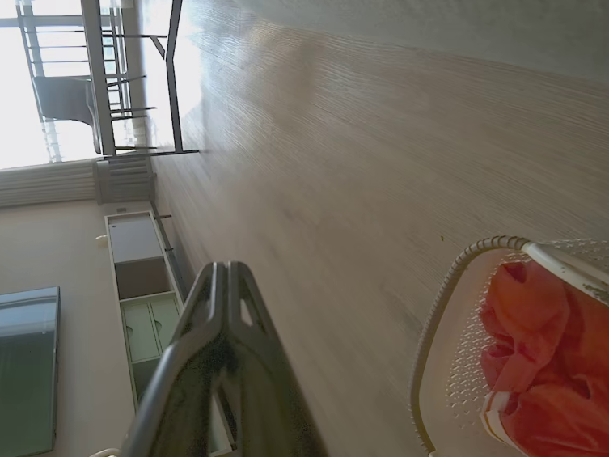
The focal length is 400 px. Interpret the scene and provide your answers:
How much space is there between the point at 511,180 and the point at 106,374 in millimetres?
2202

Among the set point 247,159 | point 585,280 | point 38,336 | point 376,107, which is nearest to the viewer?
point 585,280

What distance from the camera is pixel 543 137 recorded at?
496 millimetres

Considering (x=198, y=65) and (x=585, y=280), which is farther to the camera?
(x=198, y=65)

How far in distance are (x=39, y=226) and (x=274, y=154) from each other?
298.9cm

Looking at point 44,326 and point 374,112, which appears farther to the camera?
point 44,326

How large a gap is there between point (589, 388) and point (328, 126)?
0.626 meters

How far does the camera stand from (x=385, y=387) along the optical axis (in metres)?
0.844

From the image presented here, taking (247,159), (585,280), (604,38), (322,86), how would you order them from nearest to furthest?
(604,38), (585,280), (322,86), (247,159)

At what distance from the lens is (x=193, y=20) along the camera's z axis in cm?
168.1

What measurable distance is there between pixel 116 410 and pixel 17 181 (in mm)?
2511

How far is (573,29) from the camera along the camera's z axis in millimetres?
171

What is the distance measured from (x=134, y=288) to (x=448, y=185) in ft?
7.326

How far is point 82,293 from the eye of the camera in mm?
2546

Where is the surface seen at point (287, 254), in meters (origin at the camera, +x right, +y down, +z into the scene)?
(-0.051, 0.075, 1.178)

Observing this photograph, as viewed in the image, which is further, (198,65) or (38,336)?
(38,336)

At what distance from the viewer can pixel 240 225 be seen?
59.52 inches

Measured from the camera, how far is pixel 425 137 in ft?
2.121

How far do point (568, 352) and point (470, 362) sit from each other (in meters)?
0.095

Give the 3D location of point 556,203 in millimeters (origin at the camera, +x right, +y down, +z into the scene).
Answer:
(271, -29, 497)

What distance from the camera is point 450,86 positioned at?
0.591 meters

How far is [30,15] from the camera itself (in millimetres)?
2868

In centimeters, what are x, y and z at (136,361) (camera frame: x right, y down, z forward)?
(-79.9, 64.2, 183.5)
